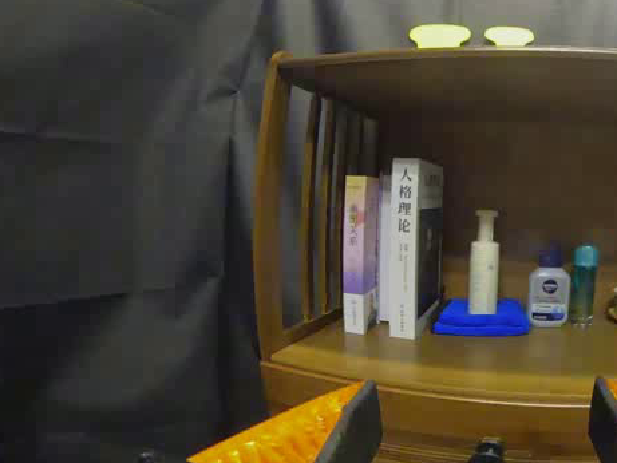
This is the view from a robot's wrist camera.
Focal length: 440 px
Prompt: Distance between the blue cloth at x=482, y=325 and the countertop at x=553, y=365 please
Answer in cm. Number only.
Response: 14.0

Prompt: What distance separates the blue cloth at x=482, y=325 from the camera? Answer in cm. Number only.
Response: 55.1

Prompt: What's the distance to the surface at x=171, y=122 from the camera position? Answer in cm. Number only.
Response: 106.7

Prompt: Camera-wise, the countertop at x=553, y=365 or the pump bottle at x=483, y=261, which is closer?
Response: countertop

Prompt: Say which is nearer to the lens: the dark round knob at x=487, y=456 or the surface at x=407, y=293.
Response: dark round knob at x=487, y=456

